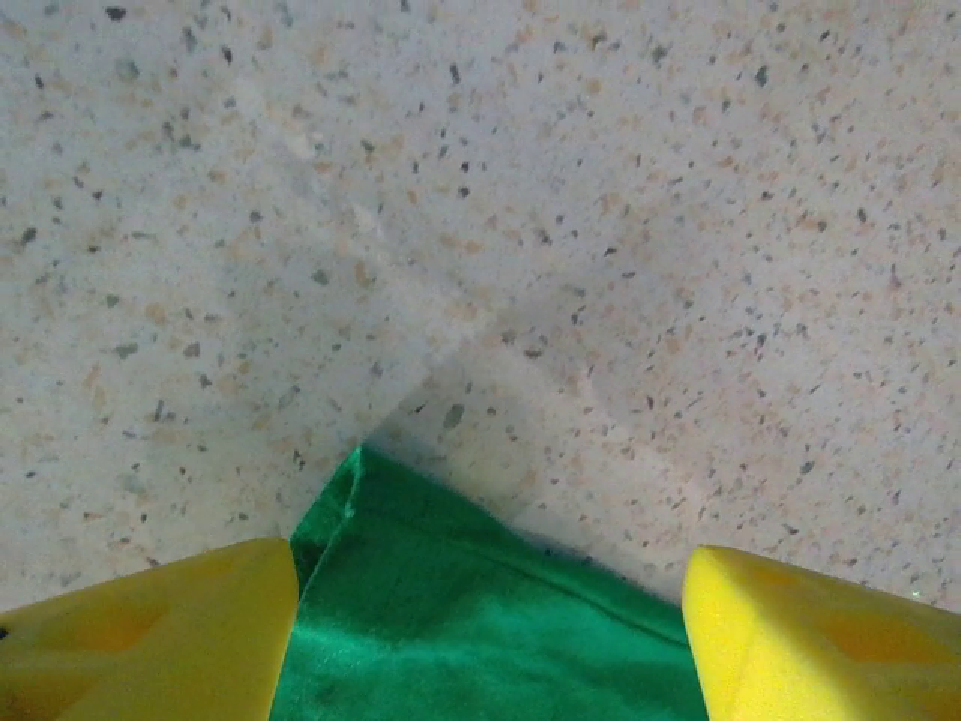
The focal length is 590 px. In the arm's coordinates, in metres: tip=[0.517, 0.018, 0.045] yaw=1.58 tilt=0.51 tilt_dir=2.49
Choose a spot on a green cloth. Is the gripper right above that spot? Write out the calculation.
Green cloth: pixel (436, 616)
Spot straight below the gripper: (449, 522)
Error right in the image ≈ -0.003 m
Error up in the image ≈ -0.018 m
Image right, in the arm's axes = (cos(yaw), sin(yaw)) = (cos(1.58), sin(1.58)) = (-0.009, 1.000)
Image up, in the arm's axes = (-sin(yaw), cos(yaw)) = (-1.000, -0.009)
Move = error right * image right + error up * image up = -0.003 * (-0.009, 1.000) + (-0.018) * (-1.000, -0.009) = (0.018, -0.003) m
Target = tip + move = (0.517, 0.018) + (0.018, -0.003) = (0.535, 0.015) m
Length of the move = sqrt(0.018^2 + (-0.003)^2) = 0.018 m
Lined up (within 0.02 m)? 0.018 < 0.02, so yes
